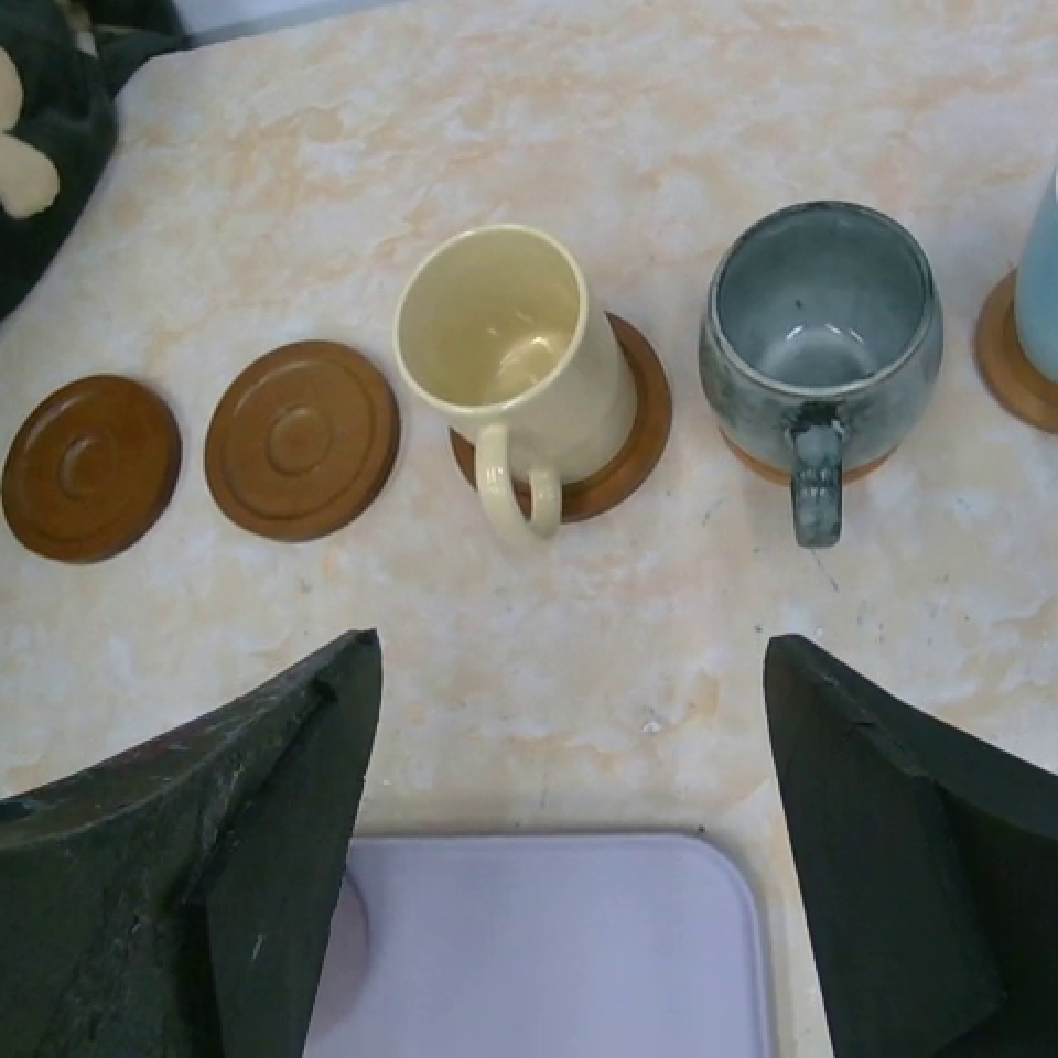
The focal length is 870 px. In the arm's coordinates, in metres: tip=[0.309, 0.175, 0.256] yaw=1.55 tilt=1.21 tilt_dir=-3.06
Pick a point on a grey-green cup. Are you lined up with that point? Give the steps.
Grey-green cup: at (818, 333)
Spot straight below the gripper: (720, 756)
Gap right in the image ~ 0.055 m
Gap up in the image ~ 0.182 m
Image right, in the arm's axes = (cos(yaw), sin(yaw)) = (cos(1.55), sin(1.55)) = (0.021, 1.000)
Image up, in the arm's axes = (-sin(yaw), cos(yaw)) = (-1.000, 0.021)
Move = gap right * image right + gap up * image up = 0.055 * (0.021, 1.000) + 0.182 * (-1.000, 0.021) = (-0.181, 0.059) m
Goal = tip + move = (0.309, 0.175) + (-0.181, 0.059) = (0.128, 0.234) m
Length of the move = sqrt((-0.181)**2 + 0.059**2) = 0.190 m
Lined up (within 0.02 m)? 0.190 >= 0.02, so no
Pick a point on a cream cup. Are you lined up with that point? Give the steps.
Cream cup: at (514, 355)
Spot straight below the gripper: (720, 756)
Gap right in the image ~ -0.087 m
Gap up in the image ~ 0.185 m
Image right, in the arm's axes = (cos(yaw), sin(yaw)) = (cos(1.55), sin(1.55)) = (0.021, 1.000)
Image up, in the arm's axes = (-sin(yaw), cos(yaw)) = (-1.000, 0.021)
Move = gap right * image right + gap up * image up = -0.087 * (0.021, 1.000) + 0.185 * (-1.000, 0.021) = (-0.187, -0.083) m
Goal = tip + move = (0.309, 0.175) + (-0.187, -0.083) = (0.122, 0.092) m
Length of the move = sqrt((-0.187)**2 + (-0.083)**2) = 0.205 m
Lined up (within 0.02 m)? 0.205 >= 0.02, so no
